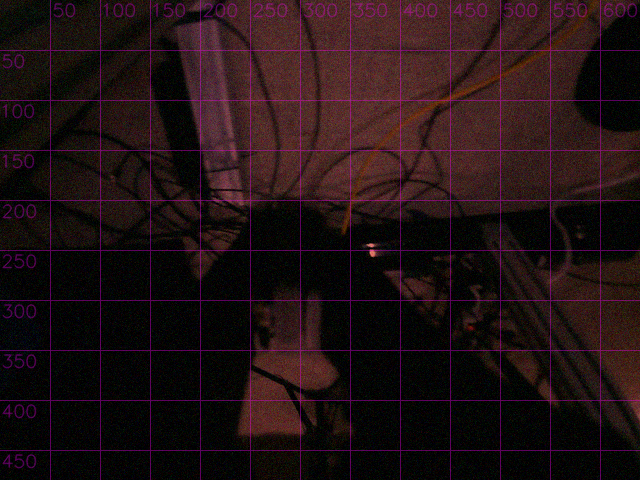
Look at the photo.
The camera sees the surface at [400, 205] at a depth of 75 centimetres.
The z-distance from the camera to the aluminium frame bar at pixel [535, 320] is 59 centimetres.
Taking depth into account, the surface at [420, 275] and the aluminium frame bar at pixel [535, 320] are 24 centimetres apart.
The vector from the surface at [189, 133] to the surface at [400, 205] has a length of 42 centimetres.
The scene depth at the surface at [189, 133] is 58 centimetres.
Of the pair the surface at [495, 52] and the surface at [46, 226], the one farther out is the surface at [46, 226].
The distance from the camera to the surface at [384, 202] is 74 centimetres.
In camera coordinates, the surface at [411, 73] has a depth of 58 centimetres.
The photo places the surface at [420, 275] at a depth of 79 centimetres.
